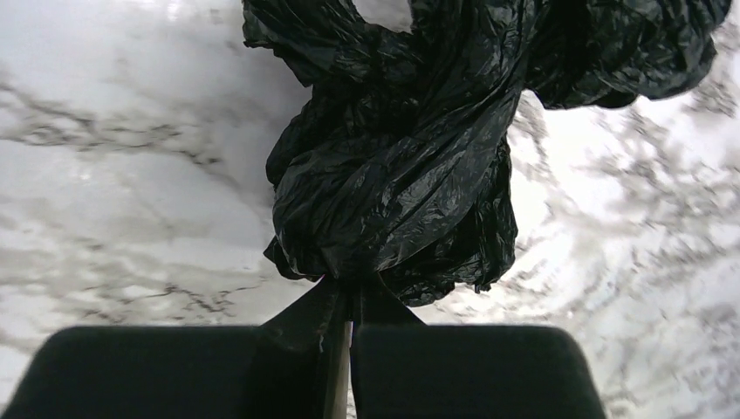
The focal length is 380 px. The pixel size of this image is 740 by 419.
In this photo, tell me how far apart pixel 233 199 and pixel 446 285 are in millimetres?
104

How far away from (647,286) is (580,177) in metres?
0.175

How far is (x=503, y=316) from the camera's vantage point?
0.938ft

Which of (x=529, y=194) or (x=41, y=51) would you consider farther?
(x=529, y=194)

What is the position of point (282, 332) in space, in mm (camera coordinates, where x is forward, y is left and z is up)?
(73, 18, -23)

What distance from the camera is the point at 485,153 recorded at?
4.40 inches

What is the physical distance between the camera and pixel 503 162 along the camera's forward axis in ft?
0.447

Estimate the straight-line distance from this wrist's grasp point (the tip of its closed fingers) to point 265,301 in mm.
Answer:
78

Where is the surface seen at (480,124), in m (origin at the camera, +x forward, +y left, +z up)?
(0.107, -0.030, 0.025)

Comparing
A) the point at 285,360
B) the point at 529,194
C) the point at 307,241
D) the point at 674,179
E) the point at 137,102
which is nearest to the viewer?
the point at 285,360

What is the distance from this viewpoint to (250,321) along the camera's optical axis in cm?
20.3

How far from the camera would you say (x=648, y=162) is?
287 millimetres

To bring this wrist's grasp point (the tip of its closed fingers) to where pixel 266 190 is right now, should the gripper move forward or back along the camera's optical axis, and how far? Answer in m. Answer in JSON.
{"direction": "forward", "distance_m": 0.031}

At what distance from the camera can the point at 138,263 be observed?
169 mm

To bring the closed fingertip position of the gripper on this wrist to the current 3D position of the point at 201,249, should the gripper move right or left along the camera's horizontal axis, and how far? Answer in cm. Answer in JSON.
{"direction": "left", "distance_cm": 7.5}

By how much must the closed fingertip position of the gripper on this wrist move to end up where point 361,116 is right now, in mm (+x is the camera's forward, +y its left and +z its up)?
(-28, -3, 50)

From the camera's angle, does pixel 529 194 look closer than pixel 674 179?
Yes

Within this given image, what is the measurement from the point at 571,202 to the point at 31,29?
299 millimetres

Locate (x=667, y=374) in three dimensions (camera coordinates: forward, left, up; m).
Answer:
(0.450, -0.353, -0.194)

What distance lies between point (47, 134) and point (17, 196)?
0.027m

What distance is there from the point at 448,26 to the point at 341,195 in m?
0.057

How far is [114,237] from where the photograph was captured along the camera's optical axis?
0.162 m

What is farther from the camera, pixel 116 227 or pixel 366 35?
pixel 116 227

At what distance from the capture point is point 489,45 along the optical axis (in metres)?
0.102

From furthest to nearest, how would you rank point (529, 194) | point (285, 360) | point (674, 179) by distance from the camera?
point (674, 179)
point (529, 194)
point (285, 360)

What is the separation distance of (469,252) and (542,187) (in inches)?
5.44

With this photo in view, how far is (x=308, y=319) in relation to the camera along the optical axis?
0.267ft
